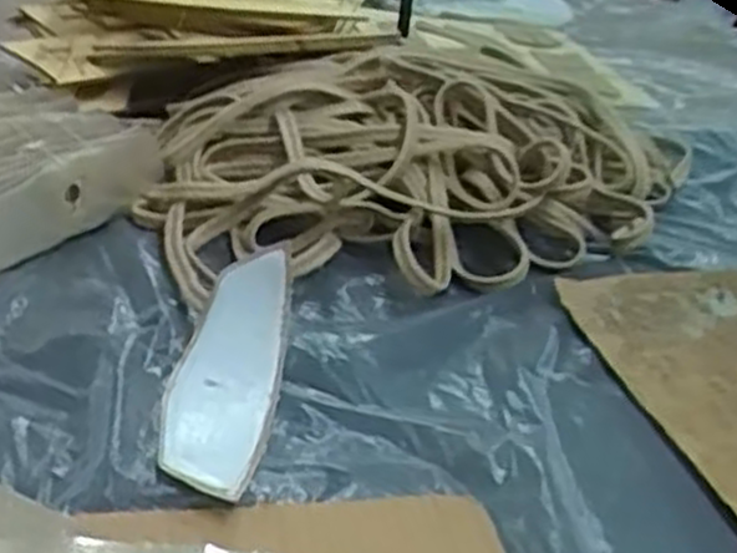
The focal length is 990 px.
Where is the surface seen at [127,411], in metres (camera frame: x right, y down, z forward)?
(-0.109, 0.061, 0.454)

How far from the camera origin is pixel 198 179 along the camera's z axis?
61.7 centimetres

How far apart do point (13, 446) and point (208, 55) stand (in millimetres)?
400

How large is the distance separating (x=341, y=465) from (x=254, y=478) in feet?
0.131

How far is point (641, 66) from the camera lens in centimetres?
103.1

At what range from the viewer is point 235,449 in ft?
1.425

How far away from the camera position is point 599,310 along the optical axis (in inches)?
22.11

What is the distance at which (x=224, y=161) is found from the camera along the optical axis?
63.1 centimetres

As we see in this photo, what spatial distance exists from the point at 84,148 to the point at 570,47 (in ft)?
2.050

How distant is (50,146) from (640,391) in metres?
0.355

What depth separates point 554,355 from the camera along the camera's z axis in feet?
1.732

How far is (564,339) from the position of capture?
0.547 metres

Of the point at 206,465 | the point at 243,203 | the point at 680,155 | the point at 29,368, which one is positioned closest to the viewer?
the point at 206,465

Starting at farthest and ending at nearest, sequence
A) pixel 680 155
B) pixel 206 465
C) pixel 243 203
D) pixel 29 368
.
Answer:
pixel 680 155
pixel 243 203
pixel 29 368
pixel 206 465

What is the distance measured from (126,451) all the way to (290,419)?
0.077 metres

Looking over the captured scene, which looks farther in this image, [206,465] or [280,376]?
[280,376]

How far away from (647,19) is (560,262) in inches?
27.28

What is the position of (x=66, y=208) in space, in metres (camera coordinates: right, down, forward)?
(-0.173, -0.039, 0.573)

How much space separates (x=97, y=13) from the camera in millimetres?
784

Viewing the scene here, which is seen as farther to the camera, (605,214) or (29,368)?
(605,214)

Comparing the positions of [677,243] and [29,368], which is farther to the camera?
[677,243]

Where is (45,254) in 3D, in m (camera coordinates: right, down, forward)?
(-0.187, -0.013, 0.579)

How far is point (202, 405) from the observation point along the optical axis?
18.23 inches
